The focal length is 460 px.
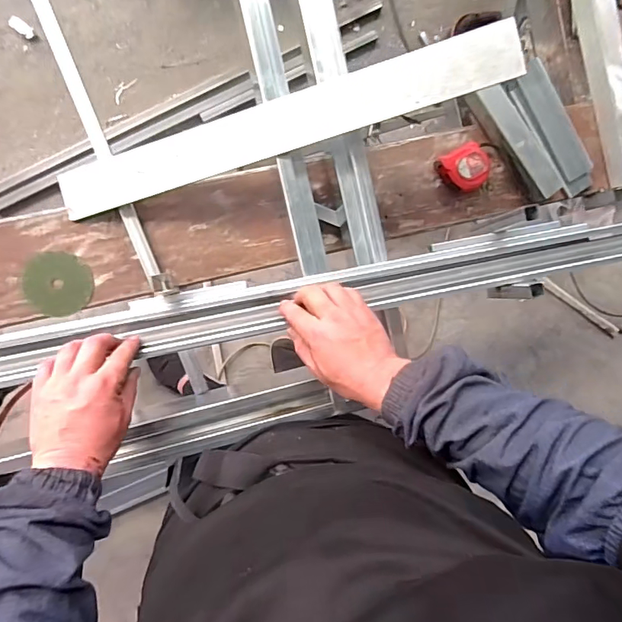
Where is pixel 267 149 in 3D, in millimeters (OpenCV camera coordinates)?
(-57, -216, 611)

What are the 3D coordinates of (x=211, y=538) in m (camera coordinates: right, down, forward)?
(-0.073, 0.167, 0.344)

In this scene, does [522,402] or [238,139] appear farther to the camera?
[238,139]

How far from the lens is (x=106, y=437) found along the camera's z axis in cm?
45.8

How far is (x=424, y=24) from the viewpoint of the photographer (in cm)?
137.3

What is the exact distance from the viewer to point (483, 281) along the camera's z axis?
624 millimetres

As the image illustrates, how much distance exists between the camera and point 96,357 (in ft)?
1.572

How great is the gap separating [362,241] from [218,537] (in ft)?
1.368

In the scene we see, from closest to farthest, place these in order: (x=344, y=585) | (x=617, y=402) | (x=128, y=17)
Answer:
1. (x=344, y=585)
2. (x=128, y=17)
3. (x=617, y=402)

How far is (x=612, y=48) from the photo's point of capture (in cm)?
71.1

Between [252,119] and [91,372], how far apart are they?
1.206 ft

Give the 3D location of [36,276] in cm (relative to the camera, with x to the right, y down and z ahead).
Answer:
(-38.9, -5.0, 65.5)

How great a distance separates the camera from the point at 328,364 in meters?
0.486

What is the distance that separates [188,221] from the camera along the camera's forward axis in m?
0.685

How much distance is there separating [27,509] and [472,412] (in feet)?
1.295

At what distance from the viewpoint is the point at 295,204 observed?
608 millimetres

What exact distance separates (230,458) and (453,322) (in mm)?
1136

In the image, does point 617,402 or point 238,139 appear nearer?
point 238,139

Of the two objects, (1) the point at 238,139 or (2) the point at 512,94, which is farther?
(2) the point at 512,94

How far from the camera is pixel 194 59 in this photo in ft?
4.342

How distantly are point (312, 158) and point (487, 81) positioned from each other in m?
0.266

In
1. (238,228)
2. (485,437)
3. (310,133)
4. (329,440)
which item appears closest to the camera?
(485,437)

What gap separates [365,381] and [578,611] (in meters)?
0.284
